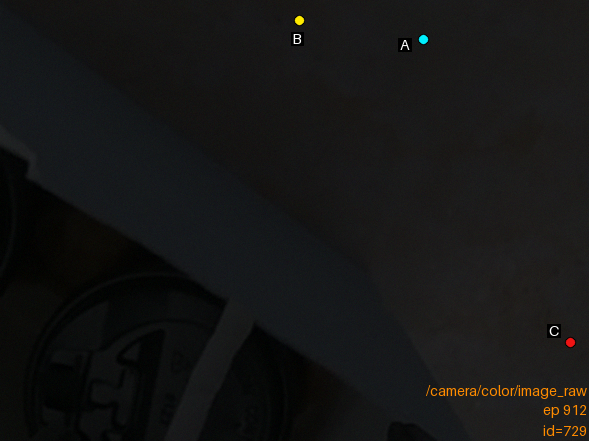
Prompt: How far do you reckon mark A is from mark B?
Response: The distance is about 5.2 centimeters.

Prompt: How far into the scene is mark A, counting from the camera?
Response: It's about 40.0 centimeters away.

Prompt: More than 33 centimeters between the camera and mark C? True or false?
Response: True

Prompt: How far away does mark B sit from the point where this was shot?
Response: Its depth is about 39.9 centimeters.

